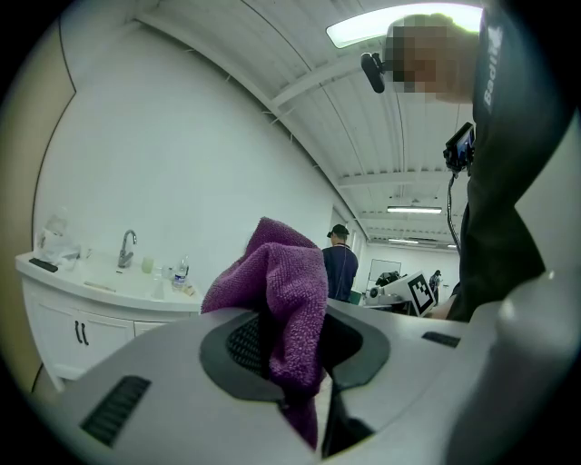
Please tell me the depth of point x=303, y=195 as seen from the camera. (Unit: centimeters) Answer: 206.2 centimeters
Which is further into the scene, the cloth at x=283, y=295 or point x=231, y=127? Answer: point x=231, y=127
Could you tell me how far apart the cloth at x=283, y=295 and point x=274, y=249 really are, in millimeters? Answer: 27 millimeters
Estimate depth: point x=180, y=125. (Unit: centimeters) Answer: 75.5 centimeters
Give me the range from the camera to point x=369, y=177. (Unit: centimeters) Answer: 222.7 centimeters
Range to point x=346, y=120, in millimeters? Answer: 1392 millimeters
